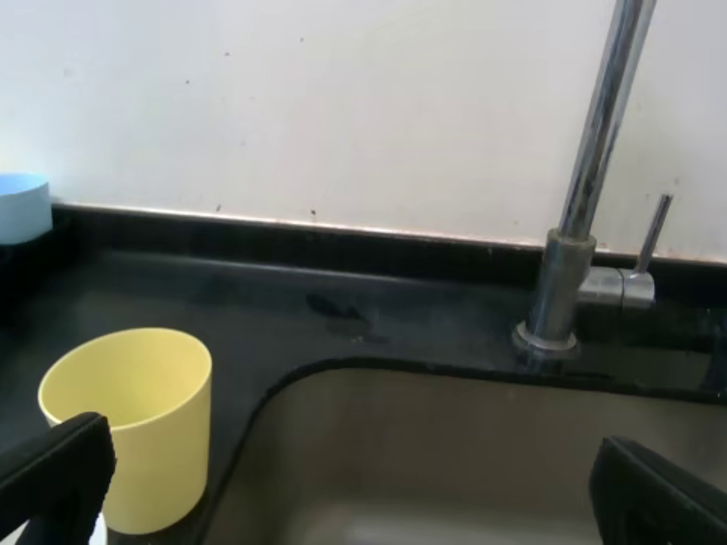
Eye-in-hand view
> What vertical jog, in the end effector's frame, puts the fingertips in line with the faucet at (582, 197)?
Down by 45 mm.
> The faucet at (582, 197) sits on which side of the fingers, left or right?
Right.
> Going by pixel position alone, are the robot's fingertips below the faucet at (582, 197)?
Yes.
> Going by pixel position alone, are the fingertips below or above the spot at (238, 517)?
Above.
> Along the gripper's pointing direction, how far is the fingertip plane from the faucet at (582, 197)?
284 mm.
